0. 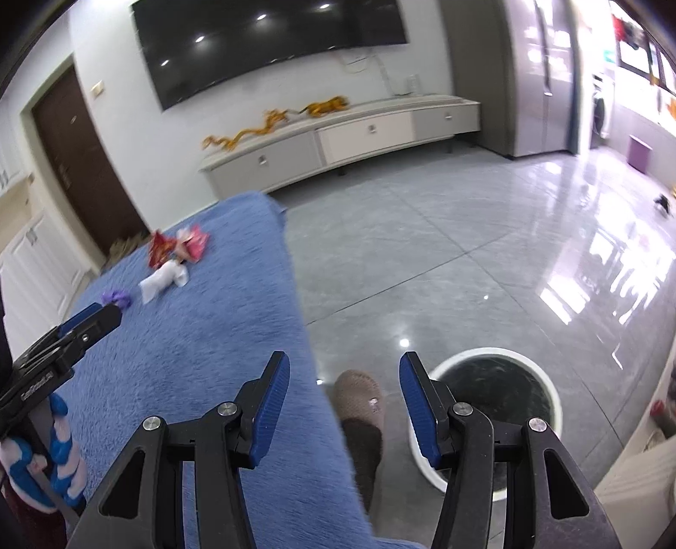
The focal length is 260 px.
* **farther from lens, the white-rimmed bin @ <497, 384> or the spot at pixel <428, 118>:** the spot at pixel <428, 118>
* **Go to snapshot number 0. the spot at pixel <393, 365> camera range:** 66.2 cm
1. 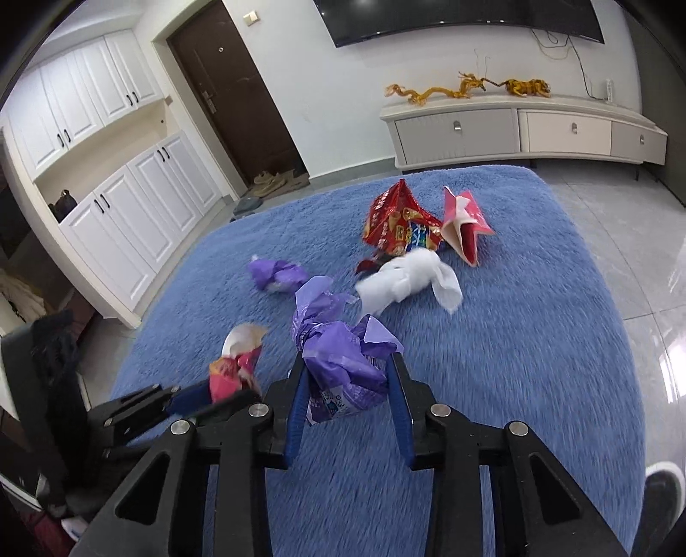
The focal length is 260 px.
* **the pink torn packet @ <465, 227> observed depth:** 18.1 cm
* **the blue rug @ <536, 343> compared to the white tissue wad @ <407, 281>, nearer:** the blue rug
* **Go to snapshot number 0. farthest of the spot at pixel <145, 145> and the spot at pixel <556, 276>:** the spot at pixel <145, 145>
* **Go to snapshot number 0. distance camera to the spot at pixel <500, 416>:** 39.7 cm
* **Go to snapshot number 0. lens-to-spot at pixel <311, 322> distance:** 82.9 cm
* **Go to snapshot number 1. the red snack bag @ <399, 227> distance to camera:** 21.7 cm
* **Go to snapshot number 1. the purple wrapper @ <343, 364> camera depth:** 10.6 cm
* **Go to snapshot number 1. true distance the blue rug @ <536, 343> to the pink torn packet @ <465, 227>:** 9.8 cm
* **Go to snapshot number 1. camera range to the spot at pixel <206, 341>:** 25.6 cm
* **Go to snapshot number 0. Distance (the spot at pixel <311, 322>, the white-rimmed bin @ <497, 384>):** 58.0 cm
